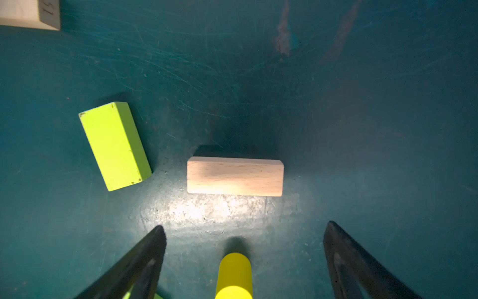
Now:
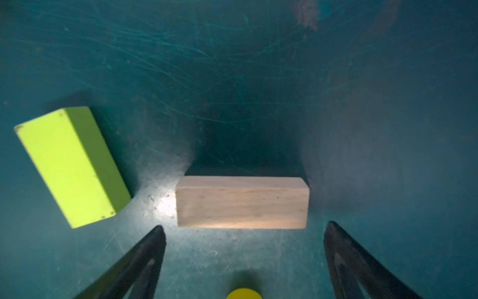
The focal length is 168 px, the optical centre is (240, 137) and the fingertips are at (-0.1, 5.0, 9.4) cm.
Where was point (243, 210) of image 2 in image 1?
[236, 180]
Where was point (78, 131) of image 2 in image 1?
[122, 119]
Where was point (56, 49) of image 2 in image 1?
[110, 62]
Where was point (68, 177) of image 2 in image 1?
[111, 151]
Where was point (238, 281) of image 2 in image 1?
[231, 246]
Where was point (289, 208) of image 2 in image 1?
[269, 180]
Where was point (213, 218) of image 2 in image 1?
[214, 185]
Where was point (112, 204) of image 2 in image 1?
[140, 173]
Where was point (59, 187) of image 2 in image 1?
[103, 159]
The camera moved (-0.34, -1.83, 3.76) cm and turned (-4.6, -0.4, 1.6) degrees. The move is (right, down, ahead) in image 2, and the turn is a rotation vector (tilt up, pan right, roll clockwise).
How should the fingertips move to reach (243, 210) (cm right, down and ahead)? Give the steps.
Same point in image 1: (236, 180)
Lens distortion: small
With the camera's turn undone = (236, 180) rotated by (4.6, 0.4, -1.6) degrees = (238, 166)
Shift in y = 166 − 210 = -44 px
Pixels from centre = 166 − 137 = 29 px
Depth = (focal length × move down − pixels from centre × move ahead) ÷ shift = (168 × (-1.83) − 29 × 3.76) ÷ (-44) = (-307.44 − 109.04) ÷ (-44) = -416.48 ÷ (-44) = 9.5 cm
Right of the camera ≈ 0.2 cm
Down from the camera ≈ 3.8 cm
From the fingertips = (right, down, depth) − fingertips = (0.2, 3.8, 9.5) − (-0.1, 5.0, 9.4) = (0.3, -1.2, 0.1) cm
Between the fingers? maybe
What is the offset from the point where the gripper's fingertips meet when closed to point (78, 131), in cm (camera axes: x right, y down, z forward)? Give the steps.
Same point in image 1: (122, 119)
Lens distortion: small
With the camera's turn undone = (122, 119) rotated by (4.6, 0.4, -1.6) degrees = (122, 109)
Shift in x = 122 − 78 = 44 px
Pixels from centre = 122 − 240 = -118 px
Depth = (focal length × move right − pixels from centre × move ahead) ÷ shift = (168 × (-0.34) − (-118) × 3.76) ÷ 44 = (-57.12 − (-443.68)) ÷ 44 = 386.56 ÷ 44 = 8.8 cm
Right of the camera = (x − centre x) × depth ÷ focal length = (78 − 240) × 8.8 ÷ 168 = -8.5 cm
Down from the camera = (y − centre y) × depth ÷ focal length = (131 − 137) × 8.8 ÷ 168 = -0.3 cm
From the fingertips = (right, down, depth) − fingertips = (-8.5, -0.3, 8.8) − (-0.1, 5.0, 9.4) = (-8.4, -5.3, -0.6) cm
Between the fingers? no
